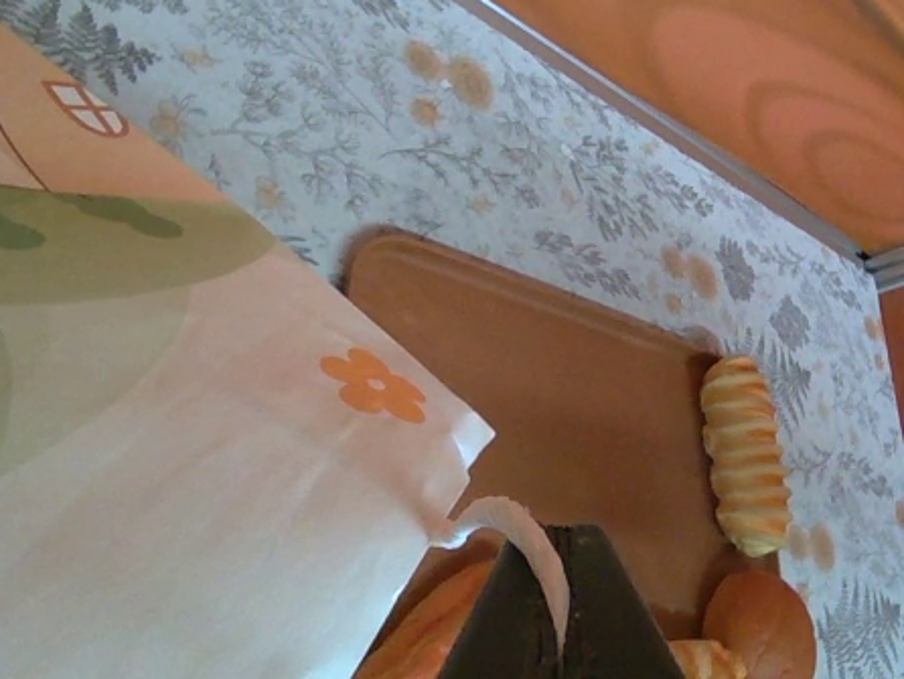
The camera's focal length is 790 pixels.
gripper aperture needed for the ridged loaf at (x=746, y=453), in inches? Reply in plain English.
The true width of the ridged loaf at (x=746, y=453) is 2.1in.

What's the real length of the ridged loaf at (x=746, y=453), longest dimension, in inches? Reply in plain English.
Judging from the image, the ridged loaf at (x=746, y=453) is about 5.7in long.

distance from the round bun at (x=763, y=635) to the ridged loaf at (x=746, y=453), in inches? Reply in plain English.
From the round bun at (x=763, y=635) to the ridged loaf at (x=746, y=453) it is 4.8in.

